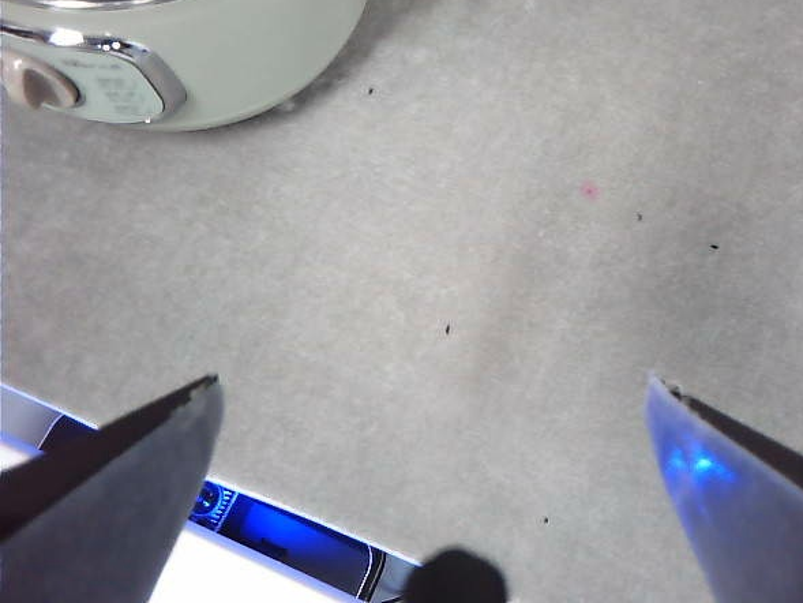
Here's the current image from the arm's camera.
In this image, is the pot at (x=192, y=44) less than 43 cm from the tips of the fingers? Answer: yes
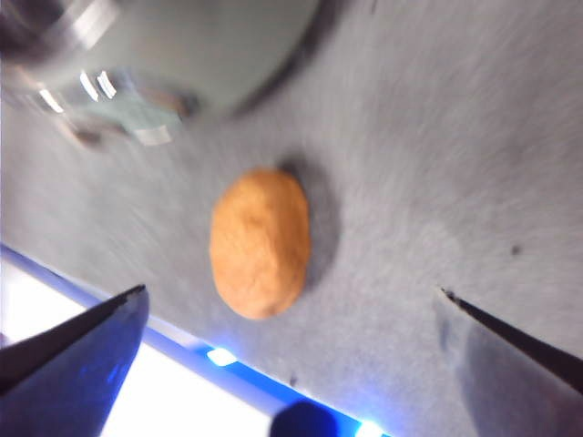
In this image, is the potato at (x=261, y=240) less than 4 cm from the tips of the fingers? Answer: no
